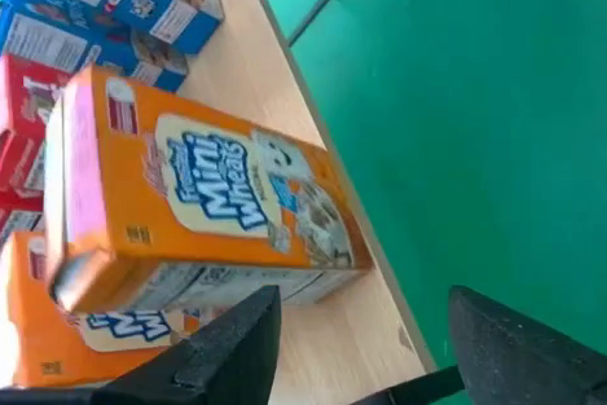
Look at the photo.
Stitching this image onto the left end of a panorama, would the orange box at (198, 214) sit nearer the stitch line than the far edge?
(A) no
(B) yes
A

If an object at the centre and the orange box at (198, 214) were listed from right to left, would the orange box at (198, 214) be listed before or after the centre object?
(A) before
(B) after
B

